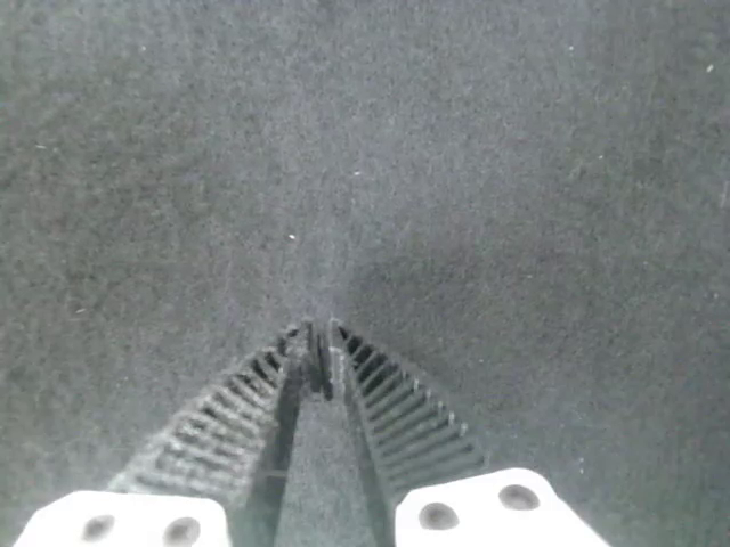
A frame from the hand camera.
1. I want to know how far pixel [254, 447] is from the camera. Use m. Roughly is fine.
Around 0.08 meters.
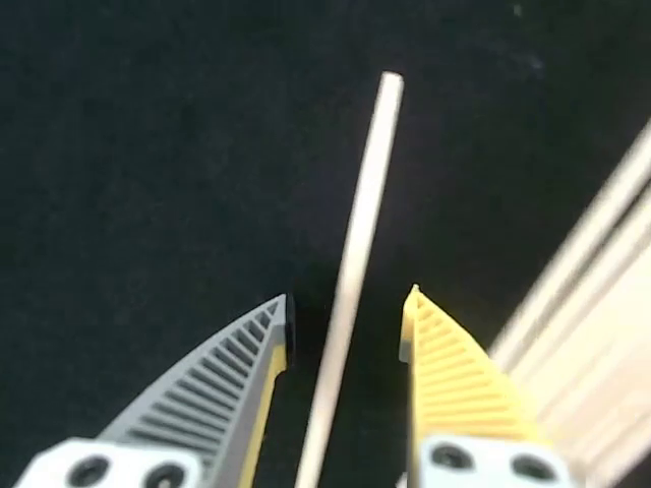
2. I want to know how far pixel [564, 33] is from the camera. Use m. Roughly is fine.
Around 0.11 meters.
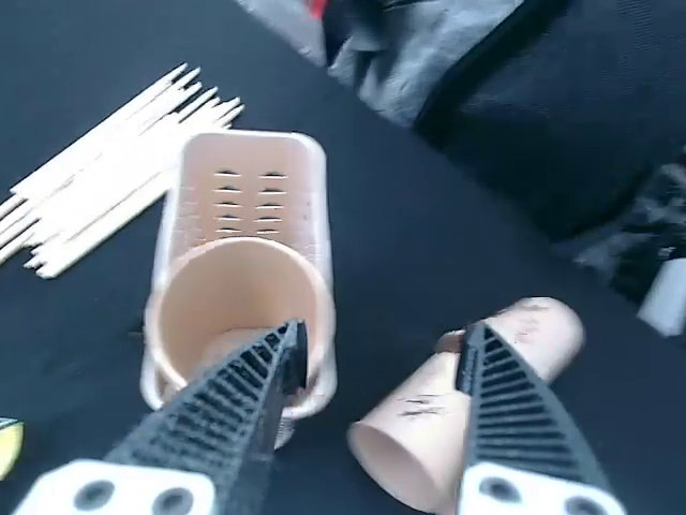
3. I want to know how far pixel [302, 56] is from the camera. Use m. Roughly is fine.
Around 0.48 meters.
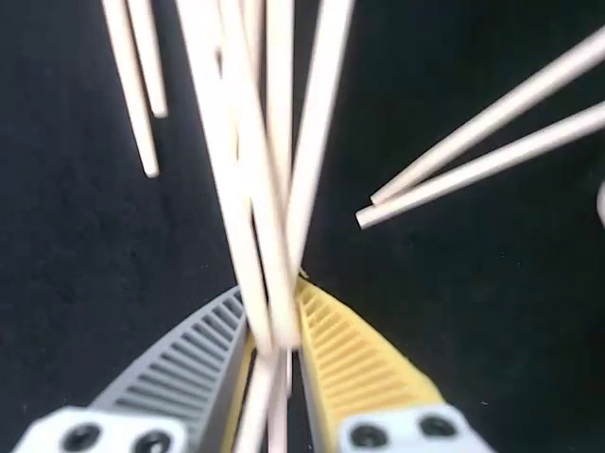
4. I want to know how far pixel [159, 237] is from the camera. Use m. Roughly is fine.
Around 0.17 meters.
